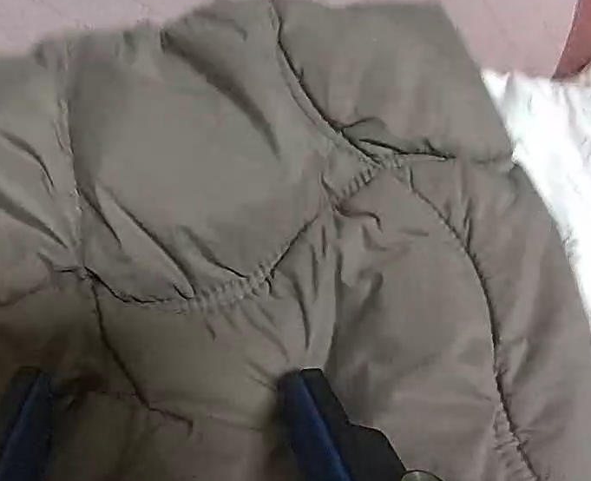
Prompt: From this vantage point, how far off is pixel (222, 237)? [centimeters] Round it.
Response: roughly 14 centimeters

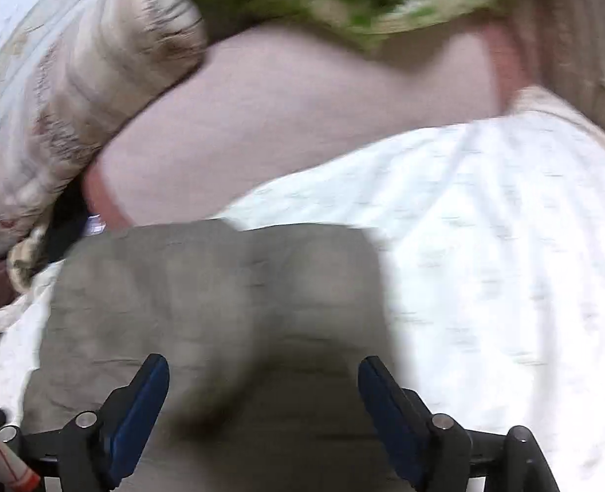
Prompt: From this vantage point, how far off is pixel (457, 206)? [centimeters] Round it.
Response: roughly 28 centimeters

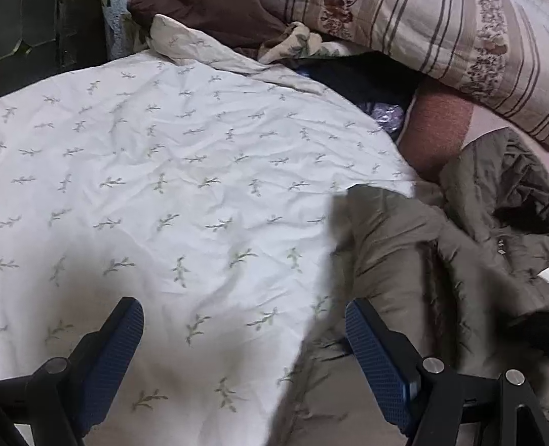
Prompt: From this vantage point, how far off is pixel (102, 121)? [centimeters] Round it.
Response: roughly 33 centimeters

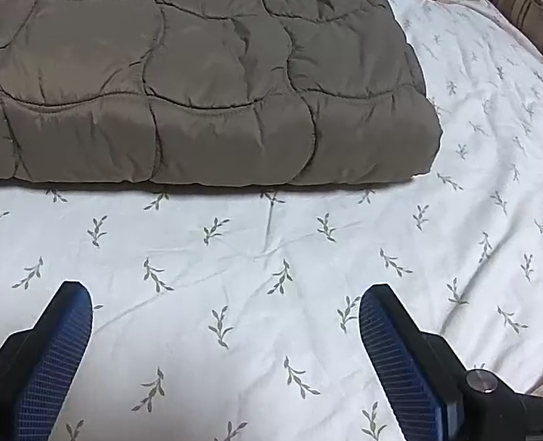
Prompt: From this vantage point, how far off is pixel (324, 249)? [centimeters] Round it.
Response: roughly 29 centimeters

